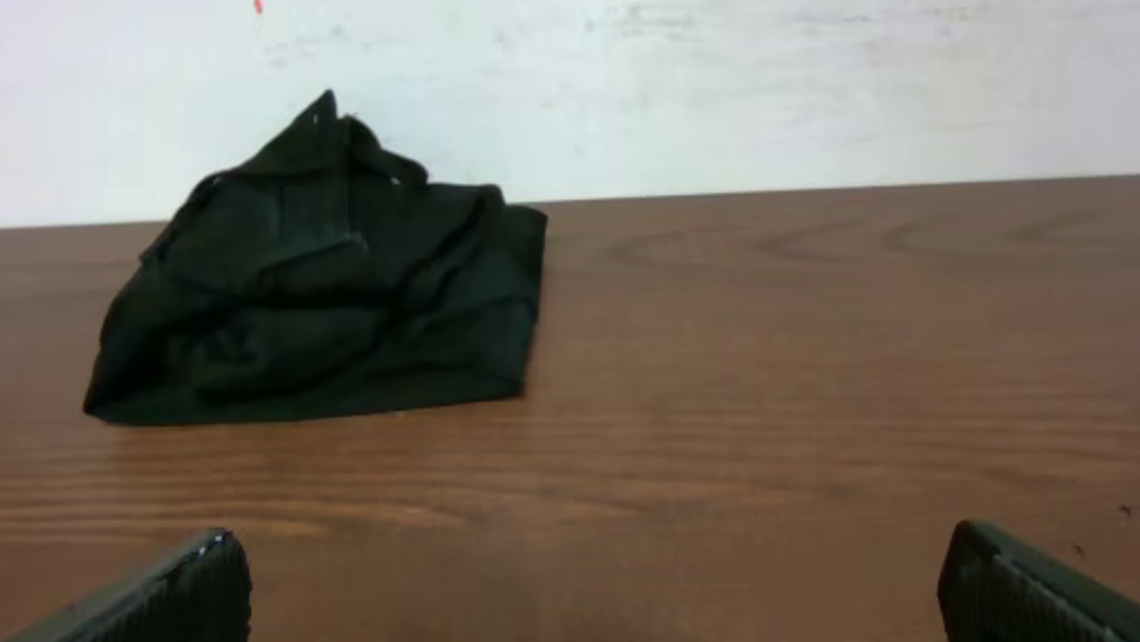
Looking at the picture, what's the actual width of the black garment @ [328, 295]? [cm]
24.0
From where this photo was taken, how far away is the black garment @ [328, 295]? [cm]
37.6
